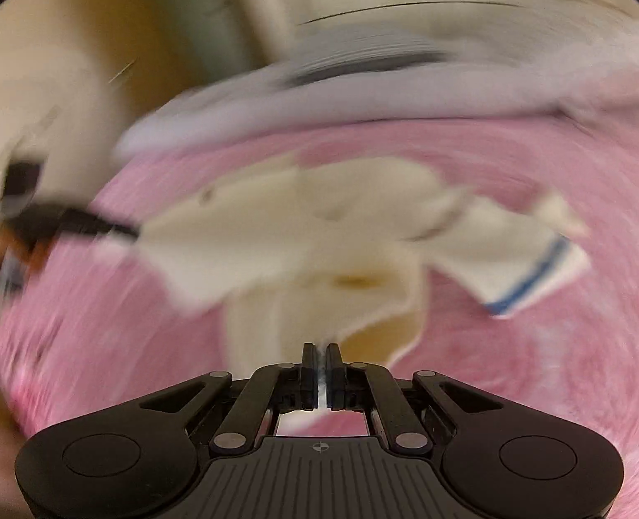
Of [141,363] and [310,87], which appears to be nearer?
[141,363]

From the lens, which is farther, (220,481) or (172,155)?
(172,155)

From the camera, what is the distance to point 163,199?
0.645m

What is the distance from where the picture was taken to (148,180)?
788 mm

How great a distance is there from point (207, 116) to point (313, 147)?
1.398 feet

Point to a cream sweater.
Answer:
[288,239]

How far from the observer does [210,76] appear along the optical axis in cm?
198.2

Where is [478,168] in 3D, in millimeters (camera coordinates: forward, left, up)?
(391, -231, 135)

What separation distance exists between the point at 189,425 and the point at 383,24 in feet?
2.933

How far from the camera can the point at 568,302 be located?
0.216 metres

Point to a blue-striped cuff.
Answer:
(528,281)

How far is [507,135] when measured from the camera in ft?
1.416

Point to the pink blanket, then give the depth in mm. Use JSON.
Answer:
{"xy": [528, 384], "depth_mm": 186}

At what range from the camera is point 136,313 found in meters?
0.382

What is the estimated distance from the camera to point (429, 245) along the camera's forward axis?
305 mm

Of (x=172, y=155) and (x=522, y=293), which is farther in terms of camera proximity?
(x=172, y=155)

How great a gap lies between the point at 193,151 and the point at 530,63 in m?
0.879

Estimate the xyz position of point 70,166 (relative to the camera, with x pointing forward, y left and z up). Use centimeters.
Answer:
(133.8, 150.1, 59.6)

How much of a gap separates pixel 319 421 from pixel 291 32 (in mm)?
2103

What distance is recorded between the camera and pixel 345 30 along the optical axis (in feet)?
2.109
